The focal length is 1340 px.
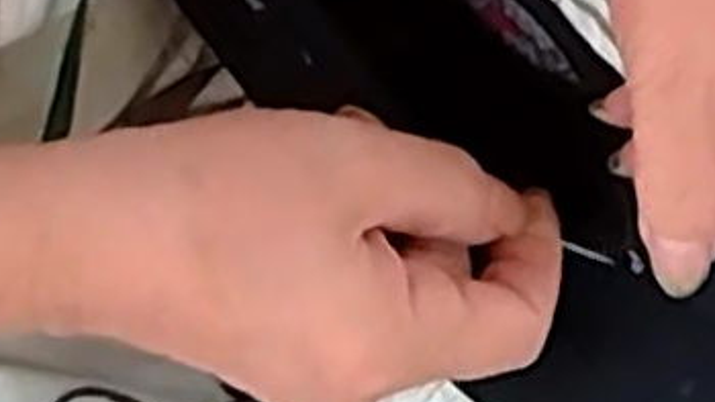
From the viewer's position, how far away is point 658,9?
11.74 inches

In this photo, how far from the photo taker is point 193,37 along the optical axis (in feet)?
1.380

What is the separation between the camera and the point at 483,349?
0.317 meters

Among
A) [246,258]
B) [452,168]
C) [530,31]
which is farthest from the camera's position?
[530,31]

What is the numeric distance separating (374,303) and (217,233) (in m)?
0.038

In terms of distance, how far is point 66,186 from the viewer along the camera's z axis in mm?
298

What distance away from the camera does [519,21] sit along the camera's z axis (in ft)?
1.302

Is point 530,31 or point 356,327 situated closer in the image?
point 356,327

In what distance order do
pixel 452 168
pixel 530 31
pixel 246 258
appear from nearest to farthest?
pixel 246 258 < pixel 452 168 < pixel 530 31

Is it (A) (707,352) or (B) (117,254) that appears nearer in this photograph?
(B) (117,254)

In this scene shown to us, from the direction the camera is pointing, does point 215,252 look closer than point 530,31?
Yes

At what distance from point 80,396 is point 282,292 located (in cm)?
12.8

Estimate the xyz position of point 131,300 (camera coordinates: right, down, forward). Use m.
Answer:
(-0.051, 0.022, 0.303)

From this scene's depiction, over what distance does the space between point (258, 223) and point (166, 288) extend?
0.085ft

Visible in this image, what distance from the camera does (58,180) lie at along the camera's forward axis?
11.72 inches

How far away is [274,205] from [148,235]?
29mm

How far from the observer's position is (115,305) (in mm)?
304

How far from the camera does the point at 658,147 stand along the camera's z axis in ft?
1.012

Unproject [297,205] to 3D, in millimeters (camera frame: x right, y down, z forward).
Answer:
(-13, 1, 300)

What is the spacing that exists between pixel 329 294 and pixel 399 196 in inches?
1.26

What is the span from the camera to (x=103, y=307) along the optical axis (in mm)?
305

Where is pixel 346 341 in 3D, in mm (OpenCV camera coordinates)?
(-2, 31, 301)

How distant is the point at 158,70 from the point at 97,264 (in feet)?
0.434
